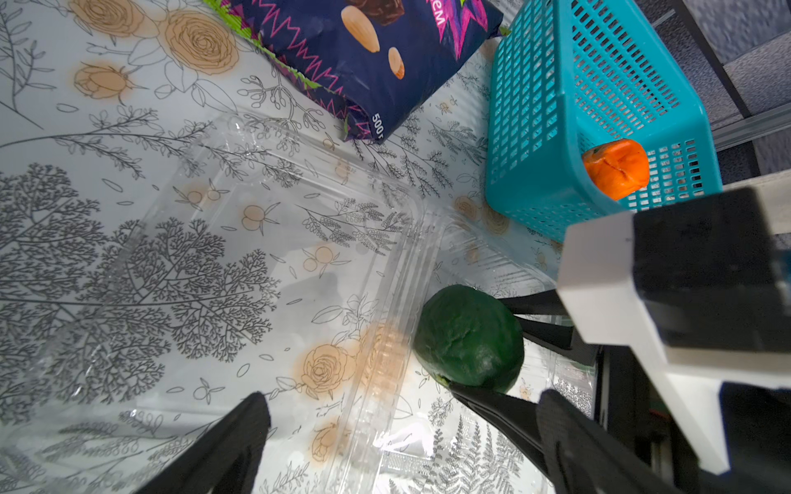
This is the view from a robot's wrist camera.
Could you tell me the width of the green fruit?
65 millimetres
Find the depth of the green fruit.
159 millimetres
